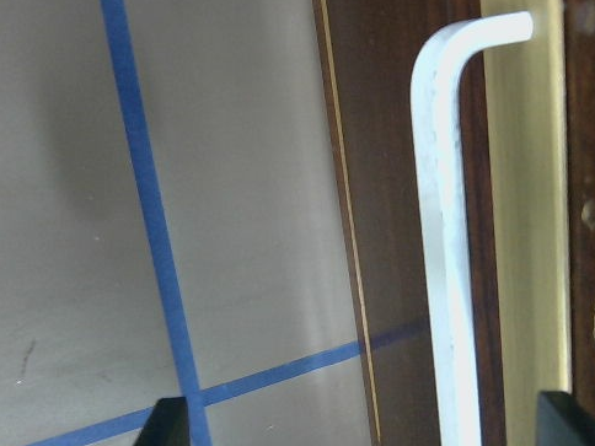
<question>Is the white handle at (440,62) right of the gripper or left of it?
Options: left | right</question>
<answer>right</answer>
